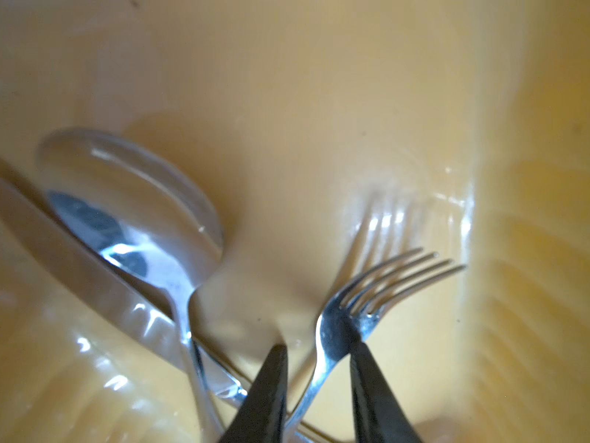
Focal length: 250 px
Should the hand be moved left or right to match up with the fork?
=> Right.
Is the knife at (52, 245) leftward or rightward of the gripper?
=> Left.
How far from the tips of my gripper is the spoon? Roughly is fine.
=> 75 mm.
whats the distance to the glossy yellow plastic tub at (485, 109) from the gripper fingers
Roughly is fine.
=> 93 mm.
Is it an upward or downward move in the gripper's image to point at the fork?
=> Up.
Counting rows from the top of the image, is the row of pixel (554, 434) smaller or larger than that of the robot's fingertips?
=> Larger.
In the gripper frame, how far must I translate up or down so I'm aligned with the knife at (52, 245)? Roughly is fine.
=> Up by 53 mm.
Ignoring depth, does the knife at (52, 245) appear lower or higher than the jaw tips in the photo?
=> Higher.
